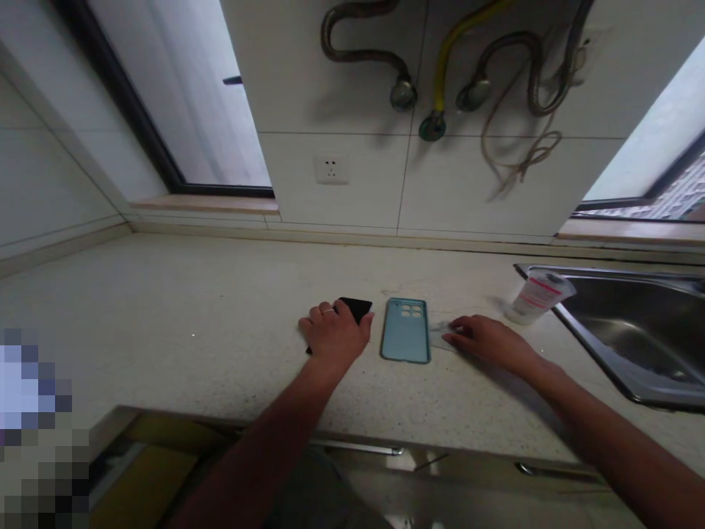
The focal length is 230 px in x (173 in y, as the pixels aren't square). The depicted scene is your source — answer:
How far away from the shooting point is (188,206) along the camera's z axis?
30.87 inches

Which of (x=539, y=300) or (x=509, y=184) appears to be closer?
(x=539, y=300)

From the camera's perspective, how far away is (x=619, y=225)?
2.023ft

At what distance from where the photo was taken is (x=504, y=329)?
0.319 meters

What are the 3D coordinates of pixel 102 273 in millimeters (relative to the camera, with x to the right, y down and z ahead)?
(-659, 32, 656)

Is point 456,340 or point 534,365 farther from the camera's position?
point 456,340

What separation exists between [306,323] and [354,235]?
0.439 m

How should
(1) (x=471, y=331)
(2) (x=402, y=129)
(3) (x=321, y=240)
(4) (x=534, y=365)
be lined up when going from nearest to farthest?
(4) (x=534, y=365)
(1) (x=471, y=331)
(2) (x=402, y=129)
(3) (x=321, y=240)

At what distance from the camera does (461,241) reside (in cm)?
67.8

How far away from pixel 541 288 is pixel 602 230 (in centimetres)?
52.5

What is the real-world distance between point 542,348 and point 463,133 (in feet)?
1.942

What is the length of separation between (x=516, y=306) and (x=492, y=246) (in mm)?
345

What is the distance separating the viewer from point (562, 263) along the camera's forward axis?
63.9 cm

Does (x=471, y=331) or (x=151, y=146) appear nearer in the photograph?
(x=471, y=331)

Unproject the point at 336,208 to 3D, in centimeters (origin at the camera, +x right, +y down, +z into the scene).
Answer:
(-4.7, -21.7, 67.5)

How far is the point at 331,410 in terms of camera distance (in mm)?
297

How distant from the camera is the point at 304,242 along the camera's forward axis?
2.568 ft

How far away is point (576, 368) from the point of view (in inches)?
13.01

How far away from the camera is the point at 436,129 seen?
442mm

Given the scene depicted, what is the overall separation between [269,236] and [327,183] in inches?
12.57

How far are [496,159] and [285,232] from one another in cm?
63.7

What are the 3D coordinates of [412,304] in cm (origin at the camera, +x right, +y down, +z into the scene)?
(12.4, 10.9, 46.4)

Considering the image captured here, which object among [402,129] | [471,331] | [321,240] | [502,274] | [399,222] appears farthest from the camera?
[321,240]
